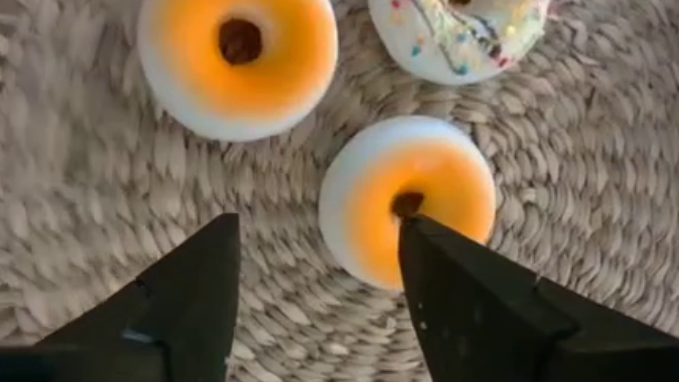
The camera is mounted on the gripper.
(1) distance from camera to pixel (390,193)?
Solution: about 13.9 cm
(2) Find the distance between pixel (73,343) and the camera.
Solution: about 5.4 cm
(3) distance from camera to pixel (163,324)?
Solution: about 6.0 cm
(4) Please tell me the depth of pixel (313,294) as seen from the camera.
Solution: about 15.8 cm
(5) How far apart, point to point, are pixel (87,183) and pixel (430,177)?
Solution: about 9.2 cm
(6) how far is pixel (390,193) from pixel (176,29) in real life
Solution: about 6.9 cm
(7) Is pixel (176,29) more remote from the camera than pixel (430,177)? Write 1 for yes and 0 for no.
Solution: 0
